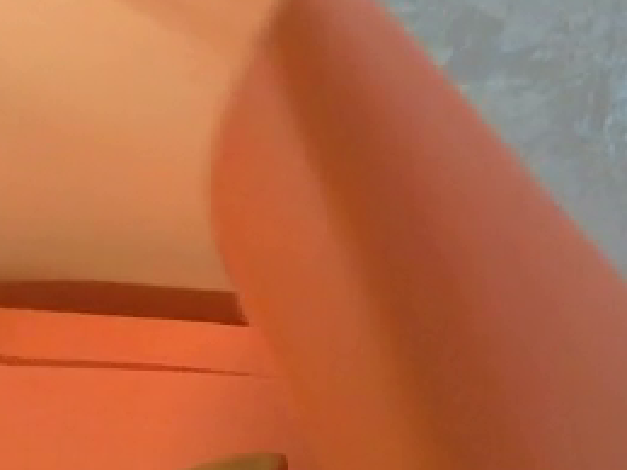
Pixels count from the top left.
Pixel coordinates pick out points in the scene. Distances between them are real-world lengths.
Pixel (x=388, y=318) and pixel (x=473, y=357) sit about 8mm from each other.
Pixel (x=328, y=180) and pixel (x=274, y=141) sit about 5mm from each other.
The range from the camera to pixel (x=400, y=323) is 70mm.
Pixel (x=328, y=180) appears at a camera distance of 71mm.
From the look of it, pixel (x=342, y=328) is 70mm from the camera.
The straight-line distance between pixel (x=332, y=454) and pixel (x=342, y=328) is 9mm.
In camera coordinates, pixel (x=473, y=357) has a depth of 73mm.
